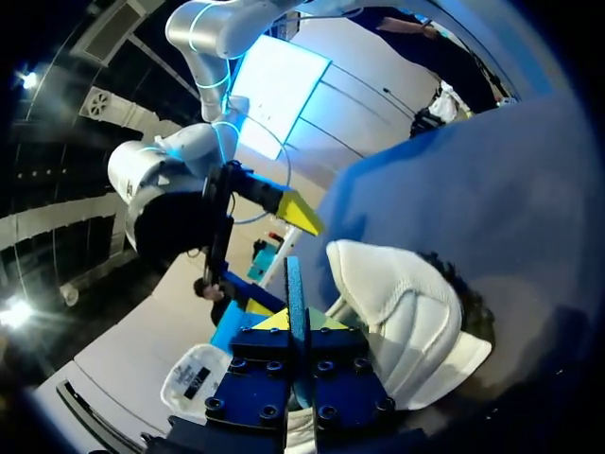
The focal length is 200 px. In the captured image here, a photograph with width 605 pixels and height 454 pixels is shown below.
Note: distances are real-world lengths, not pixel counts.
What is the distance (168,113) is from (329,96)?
3.98 metres

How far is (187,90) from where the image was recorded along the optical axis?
2.94 meters

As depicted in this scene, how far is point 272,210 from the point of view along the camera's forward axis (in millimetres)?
155

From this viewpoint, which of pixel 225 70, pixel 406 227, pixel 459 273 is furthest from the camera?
pixel 225 70

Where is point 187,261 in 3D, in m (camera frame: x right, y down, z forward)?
(-1.522, 0.405, 2.360)

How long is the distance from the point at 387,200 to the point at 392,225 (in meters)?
0.08

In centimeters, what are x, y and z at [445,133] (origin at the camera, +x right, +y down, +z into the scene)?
(23.5, -15.8, 23.3)

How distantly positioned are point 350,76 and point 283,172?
4.540 ft

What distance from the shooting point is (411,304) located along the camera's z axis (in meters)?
0.08

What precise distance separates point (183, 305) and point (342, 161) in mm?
2561

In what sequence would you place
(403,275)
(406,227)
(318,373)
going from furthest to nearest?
(406,227) → (403,275) → (318,373)

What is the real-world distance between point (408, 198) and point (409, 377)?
0.856 ft

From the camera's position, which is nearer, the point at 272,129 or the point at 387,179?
the point at 387,179

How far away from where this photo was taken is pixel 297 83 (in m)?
1.23

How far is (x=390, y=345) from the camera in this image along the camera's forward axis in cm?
7.2

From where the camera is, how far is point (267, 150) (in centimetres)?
170.8

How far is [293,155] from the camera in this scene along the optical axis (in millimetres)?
2032

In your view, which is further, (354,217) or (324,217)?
(324,217)

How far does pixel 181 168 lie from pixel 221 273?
148mm

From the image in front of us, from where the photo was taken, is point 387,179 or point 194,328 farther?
point 194,328

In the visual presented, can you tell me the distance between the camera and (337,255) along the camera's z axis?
9.1 cm

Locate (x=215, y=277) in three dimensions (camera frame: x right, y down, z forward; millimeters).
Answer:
(-94, 50, 200)

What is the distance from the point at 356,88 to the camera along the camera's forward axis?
175.0 centimetres
